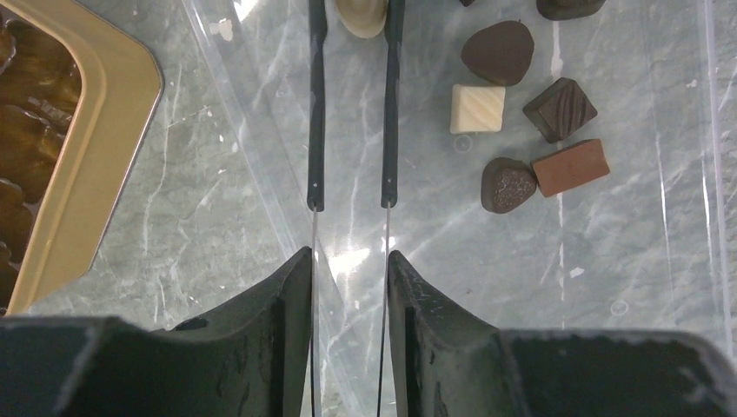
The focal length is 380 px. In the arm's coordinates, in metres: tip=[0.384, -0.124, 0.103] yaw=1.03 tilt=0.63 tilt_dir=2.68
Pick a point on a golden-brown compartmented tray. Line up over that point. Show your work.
Golden-brown compartmented tray: pixel (68, 152)
Where the gripper would land: (366, 201)
Offset right in the picture ≈ -0.144 m
Offset up in the picture ≈ 0.035 m
Picture right, in the arm's axes = (cos(yaw), sin(yaw)) = (cos(1.03), sin(1.03)) = (0.515, 0.857)
Picture up, in the arm's axes = (-sin(yaw), cos(yaw)) = (-0.857, 0.515)
Move = offset right × picture right + offset up × picture up = -0.144 × (0.515, 0.857) + 0.035 × (-0.857, 0.515) = (-0.104, -0.105) m
New position = tip + move = (0.384, -0.124) + (-0.104, -0.105) = (0.280, -0.229) m
Length of the move = √((-0.104)² + (-0.105)²) = 0.148 m
Lined up before the move (within 0.02 m)? 0.148 ≥ 0.02, so no
